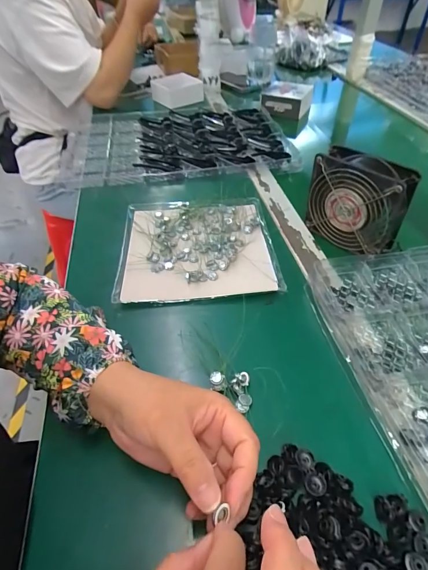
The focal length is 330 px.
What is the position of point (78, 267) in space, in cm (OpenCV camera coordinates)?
(-18.8, -2.4, 46.2)

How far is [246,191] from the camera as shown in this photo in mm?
547

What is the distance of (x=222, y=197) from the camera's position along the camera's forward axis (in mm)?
533

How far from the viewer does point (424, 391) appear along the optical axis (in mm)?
297

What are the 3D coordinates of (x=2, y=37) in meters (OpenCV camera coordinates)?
(-0.502, -0.587, 0.791)

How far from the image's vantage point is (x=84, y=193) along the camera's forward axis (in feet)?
1.910

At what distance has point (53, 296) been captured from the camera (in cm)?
32.2

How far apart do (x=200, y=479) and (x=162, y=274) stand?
0.906 feet

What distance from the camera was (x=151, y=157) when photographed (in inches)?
25.36

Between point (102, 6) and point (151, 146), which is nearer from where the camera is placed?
point (151, 146)

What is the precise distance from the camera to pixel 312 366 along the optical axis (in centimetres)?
33.5

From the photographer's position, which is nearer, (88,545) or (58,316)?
(88,545)

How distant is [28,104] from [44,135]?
0.095m

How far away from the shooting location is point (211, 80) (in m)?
0.942

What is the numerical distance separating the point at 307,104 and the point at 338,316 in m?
0.754

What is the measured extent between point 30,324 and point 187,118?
0.668 m

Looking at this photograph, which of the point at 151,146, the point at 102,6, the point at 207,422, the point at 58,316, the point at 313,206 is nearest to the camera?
the point at 207,422

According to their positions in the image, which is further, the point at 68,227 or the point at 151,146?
the point at 68,227

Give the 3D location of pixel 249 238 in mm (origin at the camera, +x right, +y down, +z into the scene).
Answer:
(50, -66, 474)

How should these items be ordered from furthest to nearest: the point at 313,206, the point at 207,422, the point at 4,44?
the point at 4,44 > the point at 313,206 > the point at 207,422

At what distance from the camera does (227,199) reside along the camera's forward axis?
53.4 centimetres

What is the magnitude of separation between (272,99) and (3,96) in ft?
2.379

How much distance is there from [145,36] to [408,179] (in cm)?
139.5
